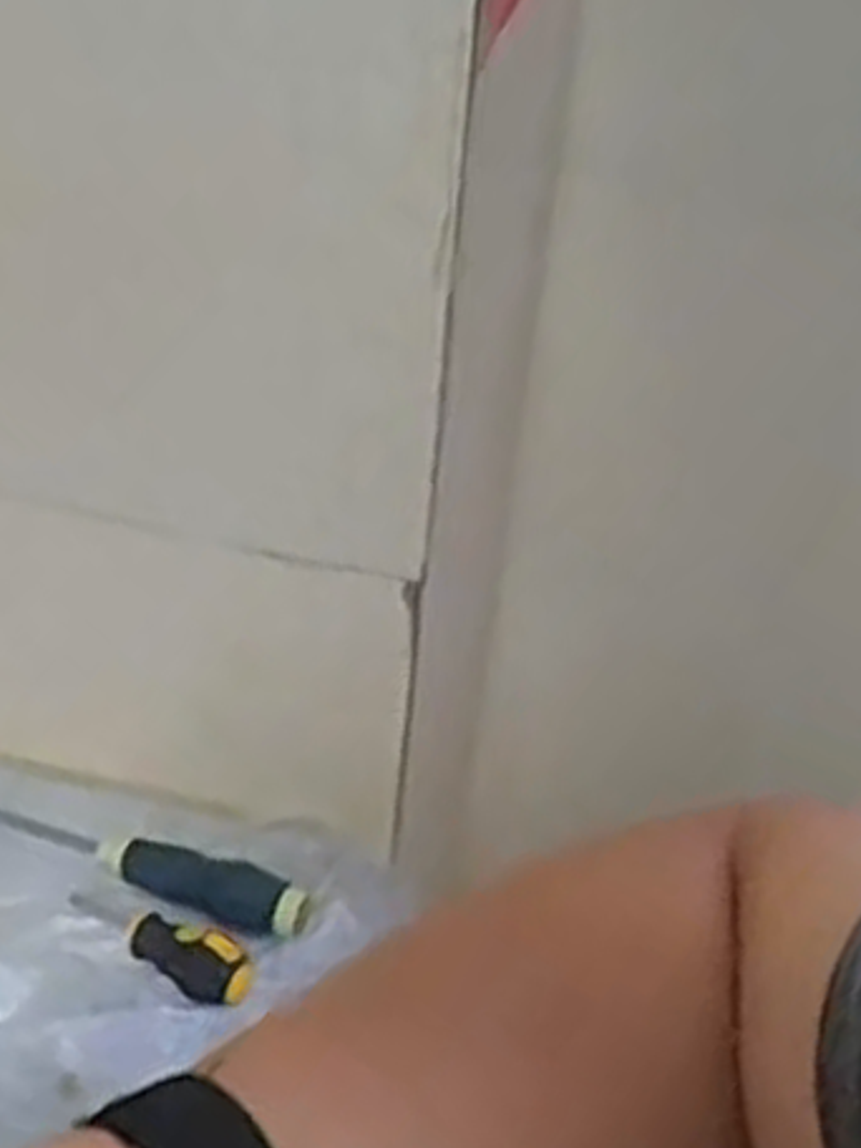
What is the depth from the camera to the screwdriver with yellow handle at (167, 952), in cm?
82.4
